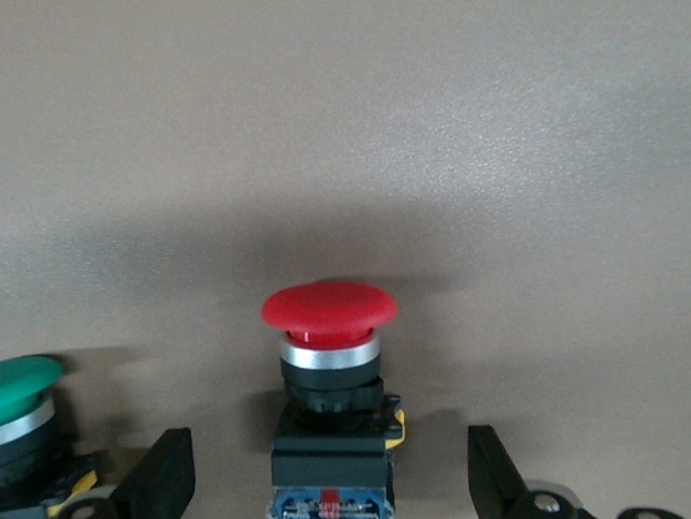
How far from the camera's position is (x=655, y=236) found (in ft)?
0.50

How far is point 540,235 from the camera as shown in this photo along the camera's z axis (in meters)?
0.15

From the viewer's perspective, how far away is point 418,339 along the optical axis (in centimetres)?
16.3

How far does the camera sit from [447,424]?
0.543ft

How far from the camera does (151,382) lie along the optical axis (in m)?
0.17

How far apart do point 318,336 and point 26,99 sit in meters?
0.13

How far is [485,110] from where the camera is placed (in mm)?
152

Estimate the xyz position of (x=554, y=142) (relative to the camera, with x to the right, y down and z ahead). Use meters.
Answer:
(0.067, -0.037, 0.152)

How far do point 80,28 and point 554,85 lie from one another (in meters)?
0.15

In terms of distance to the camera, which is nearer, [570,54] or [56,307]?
[570,54]

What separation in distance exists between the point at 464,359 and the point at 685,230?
83 mm

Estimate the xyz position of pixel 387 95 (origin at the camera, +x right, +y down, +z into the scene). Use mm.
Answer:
(13, -53, 154)

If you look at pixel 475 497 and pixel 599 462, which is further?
pixel 599 462

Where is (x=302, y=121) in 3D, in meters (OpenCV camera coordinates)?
(-0.014, -0.045, 0.157)

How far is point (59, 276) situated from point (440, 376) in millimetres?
136

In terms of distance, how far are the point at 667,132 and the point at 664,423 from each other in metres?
0.10

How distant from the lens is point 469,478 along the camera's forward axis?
0.14 meters

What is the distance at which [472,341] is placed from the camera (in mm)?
161

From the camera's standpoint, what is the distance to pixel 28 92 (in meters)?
0.16

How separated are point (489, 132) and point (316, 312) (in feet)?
0.26

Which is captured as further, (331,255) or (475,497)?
(331,255)
